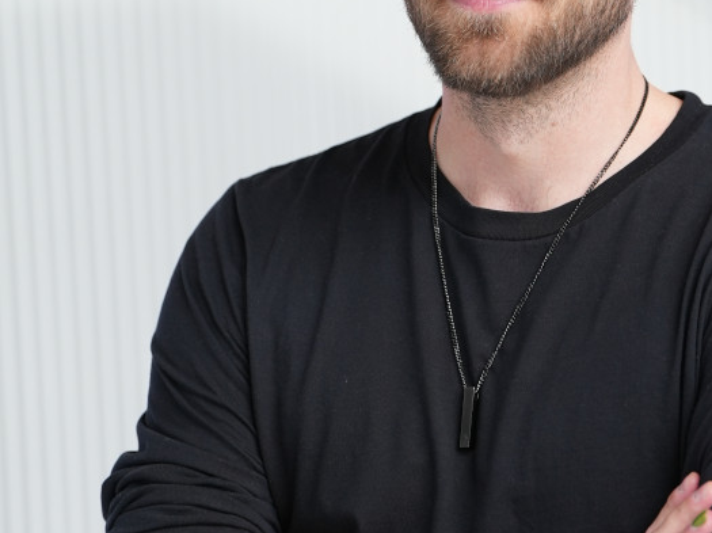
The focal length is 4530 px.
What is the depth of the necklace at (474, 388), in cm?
266.0
